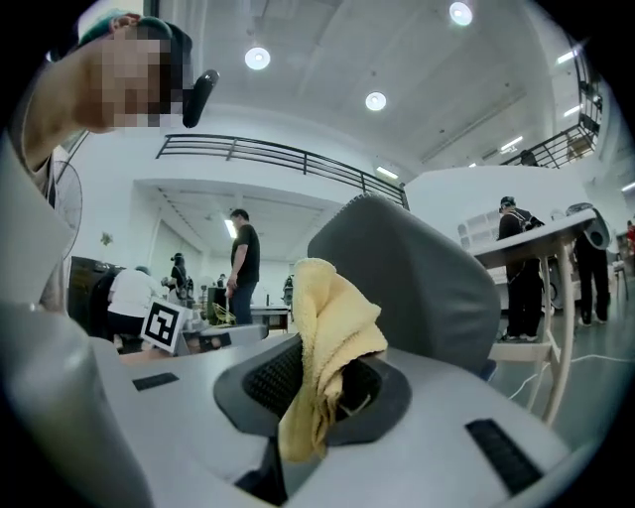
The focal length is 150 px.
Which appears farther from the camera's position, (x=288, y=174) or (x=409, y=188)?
(x=409, y=188)

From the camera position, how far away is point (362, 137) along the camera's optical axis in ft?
12.910

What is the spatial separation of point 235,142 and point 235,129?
2.068ft

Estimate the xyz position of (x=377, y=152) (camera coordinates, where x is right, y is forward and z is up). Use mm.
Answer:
(1919, 4059, 3387)

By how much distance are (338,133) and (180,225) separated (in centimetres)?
532.7

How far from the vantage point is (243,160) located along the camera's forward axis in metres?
2.408

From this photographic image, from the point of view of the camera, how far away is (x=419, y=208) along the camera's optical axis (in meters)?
3.442

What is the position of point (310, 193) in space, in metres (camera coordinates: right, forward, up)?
(-0.136, 2.547, 1.133)

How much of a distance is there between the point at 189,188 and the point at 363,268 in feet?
11.951

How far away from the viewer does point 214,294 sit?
3803mm

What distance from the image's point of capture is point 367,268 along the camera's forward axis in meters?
0.192

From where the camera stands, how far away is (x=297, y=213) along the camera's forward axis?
360.4 cm

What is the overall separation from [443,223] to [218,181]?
4.479m

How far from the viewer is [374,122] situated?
12.223 feet

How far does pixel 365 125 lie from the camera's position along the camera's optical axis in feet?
12.337

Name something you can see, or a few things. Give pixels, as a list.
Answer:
- cloth [329, 343]

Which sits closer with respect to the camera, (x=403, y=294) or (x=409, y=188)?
(x=403, y=294)

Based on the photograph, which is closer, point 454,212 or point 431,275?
point 431,275
